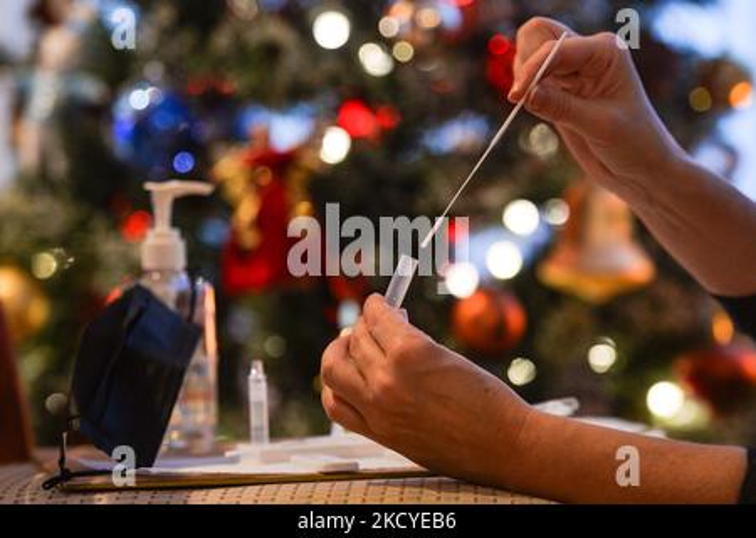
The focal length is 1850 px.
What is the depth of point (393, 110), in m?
2.084
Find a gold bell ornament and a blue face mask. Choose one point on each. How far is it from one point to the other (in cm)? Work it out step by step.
Gold bell ornament: pixel (597, 249), depth ≈ 208.5 cm
Blue face mask: pixel (128, 377), depth ≈ 111.9 cm
Difference in the image plane ≈ 40.6 cm
Depth difference = 208.5 - 111.9 = 96.6 cm
Straight-line distance = sqrt(difference in the image plane^2 + depth difference^2) = sqrt(40.6^2 + 96.6^2) = 104.8 cm
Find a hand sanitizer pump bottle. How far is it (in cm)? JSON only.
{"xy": [190, 306], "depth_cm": 121.3}
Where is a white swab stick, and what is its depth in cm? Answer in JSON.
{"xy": [494, 140], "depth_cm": 105.0}
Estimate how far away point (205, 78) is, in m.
2.061
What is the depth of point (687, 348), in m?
2.315
